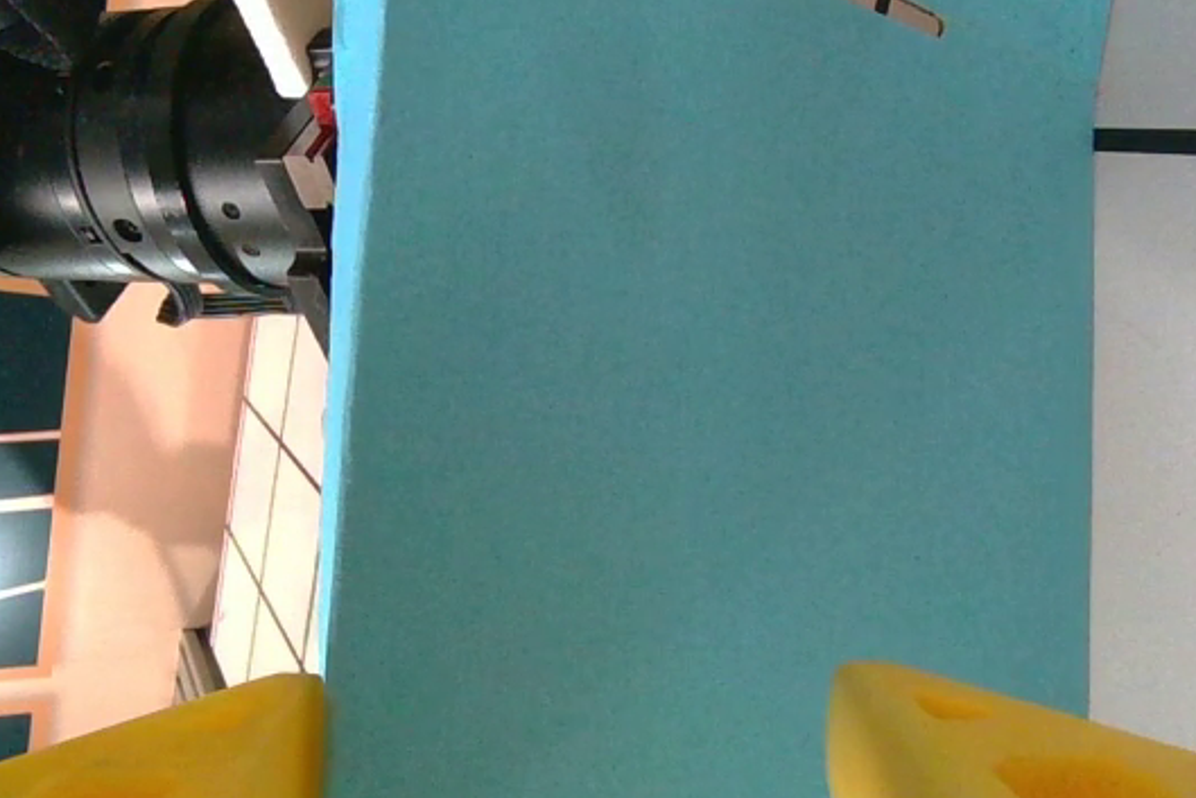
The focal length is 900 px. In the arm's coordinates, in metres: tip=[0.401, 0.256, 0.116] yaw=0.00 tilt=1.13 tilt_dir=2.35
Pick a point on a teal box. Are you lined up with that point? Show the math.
Teal box: at (711, 399)
Spot straight below the gripper: (1073, 662)
Gap right in the picture ≈ 0.000 m
Gap up in the picture ≈ 0.036 m
Picture right, in the arm's axes = (cos(yaw), sin(yaw)) = (cos(0.00), sin(0.00)) = (1.000, 0.000)
Picture up, in the arm's axes = (-sin(yaw), cos(yaw)) = (0.000, 1.000)
Move = gap right * picture right + gap up * picture up = 0.000 * (1.000, 0.000) + 0.036 * (0.000, 1.000) = (0.000, 0.036) m
Target = tip + move = (0.401, 0.256) + (0.000, 0.036) = (0.401, 0.292) m
Distance to move = sqrt(0.000^2 + 0.036^2) = 0.036 m
Lined up (within 0.02 m)? 0.036 >= 0.02, so no
